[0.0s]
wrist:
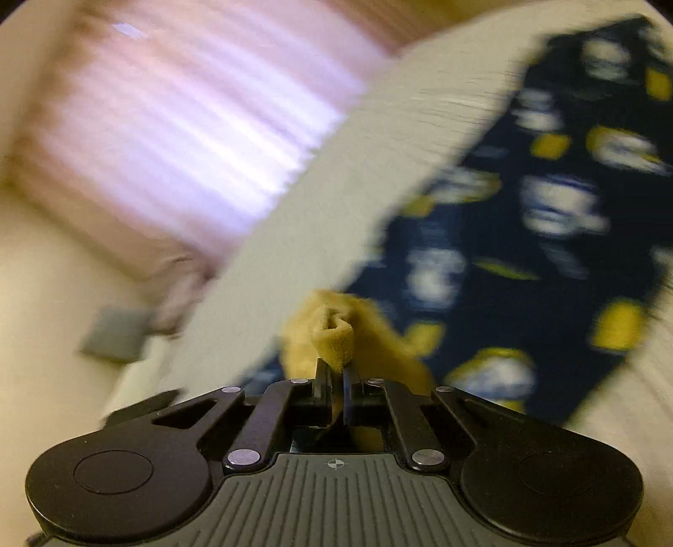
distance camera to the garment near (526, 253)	167 mm
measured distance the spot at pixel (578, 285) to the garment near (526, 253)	44 mm
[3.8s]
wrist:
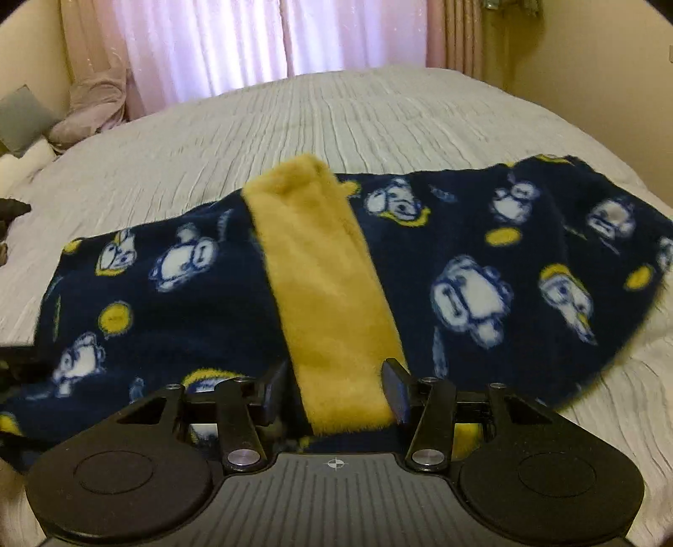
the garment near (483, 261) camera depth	185 mm
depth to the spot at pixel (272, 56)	1174 mm
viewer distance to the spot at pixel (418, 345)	159 mm
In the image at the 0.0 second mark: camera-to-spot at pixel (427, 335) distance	213 mm
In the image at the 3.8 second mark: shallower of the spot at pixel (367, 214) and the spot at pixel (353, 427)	the spot at pixel (353, 427)
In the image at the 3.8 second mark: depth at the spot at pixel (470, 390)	140 mm
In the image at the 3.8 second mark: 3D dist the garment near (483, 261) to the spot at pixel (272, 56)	1553 mm
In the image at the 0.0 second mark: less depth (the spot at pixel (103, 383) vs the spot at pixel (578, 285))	the spot at pixel (578, 285)
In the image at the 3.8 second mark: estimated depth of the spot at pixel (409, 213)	232 mm
